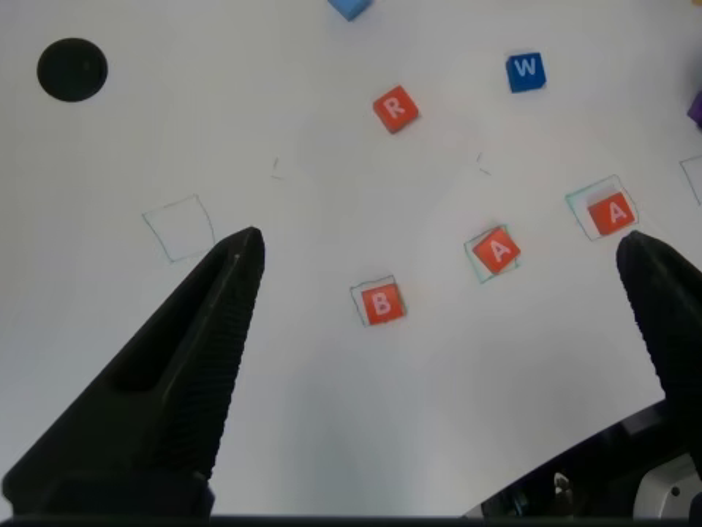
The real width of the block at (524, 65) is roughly 3.4cm.
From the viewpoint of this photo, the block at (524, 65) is 43.4cm away.
